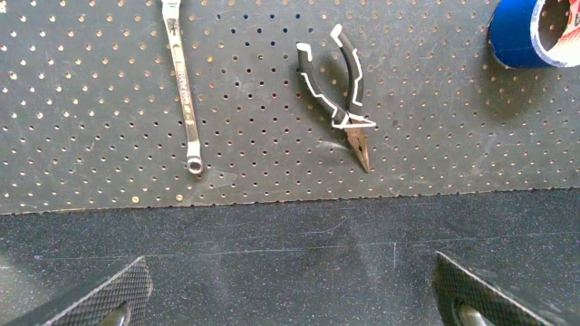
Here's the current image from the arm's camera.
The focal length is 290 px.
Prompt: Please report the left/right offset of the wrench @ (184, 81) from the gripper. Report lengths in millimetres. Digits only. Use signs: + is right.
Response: -115

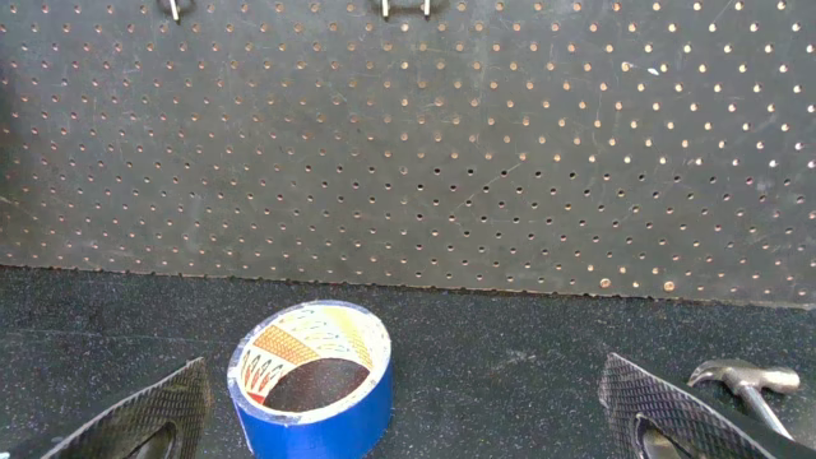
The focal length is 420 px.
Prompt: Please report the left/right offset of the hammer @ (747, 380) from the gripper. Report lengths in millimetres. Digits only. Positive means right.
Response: 208

